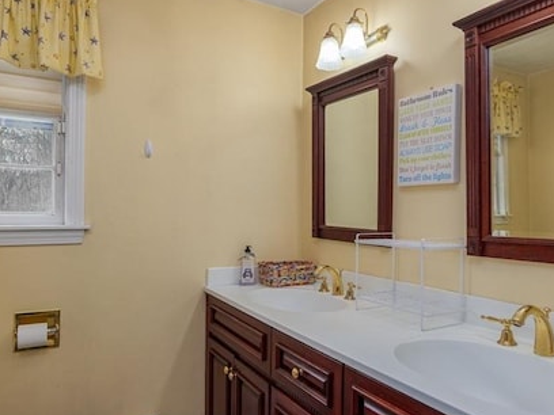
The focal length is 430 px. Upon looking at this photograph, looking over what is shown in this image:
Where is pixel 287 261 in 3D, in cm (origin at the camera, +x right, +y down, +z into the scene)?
(6, 30, 243)

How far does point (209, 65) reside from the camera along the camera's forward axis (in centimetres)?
226

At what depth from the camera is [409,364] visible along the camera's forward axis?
3.90ft

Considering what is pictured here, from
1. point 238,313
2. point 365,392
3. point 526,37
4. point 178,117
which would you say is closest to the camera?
point 365,392

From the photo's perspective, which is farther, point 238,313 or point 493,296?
point 238,313

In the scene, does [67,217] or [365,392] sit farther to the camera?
[67,217]

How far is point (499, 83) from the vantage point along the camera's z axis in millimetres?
1369

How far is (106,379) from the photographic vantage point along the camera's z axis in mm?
2029

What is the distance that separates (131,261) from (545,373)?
5.65 ft

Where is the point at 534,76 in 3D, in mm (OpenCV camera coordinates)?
(790, -401, 1274)

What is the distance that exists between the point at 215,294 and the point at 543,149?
59.3 inches

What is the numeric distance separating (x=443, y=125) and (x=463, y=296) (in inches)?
24.6

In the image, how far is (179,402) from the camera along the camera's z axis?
2184 mm

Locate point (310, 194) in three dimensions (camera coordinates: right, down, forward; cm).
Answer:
(19, -7, 241)

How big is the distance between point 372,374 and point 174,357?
1398 mm

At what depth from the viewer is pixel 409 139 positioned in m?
1.72

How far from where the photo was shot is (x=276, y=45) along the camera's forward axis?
2.43 metres

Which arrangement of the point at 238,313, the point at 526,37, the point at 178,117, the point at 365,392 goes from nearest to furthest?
1. the point at 365,392
2. the point at 526,37
3. the point at 238,313
4. the point at 178,117

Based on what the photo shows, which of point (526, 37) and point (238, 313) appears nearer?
point (526, 37)

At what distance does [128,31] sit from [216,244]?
1112mm

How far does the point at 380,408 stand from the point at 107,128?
5.49 feet

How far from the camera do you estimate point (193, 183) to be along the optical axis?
2217 millimetres

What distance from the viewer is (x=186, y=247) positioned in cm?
220
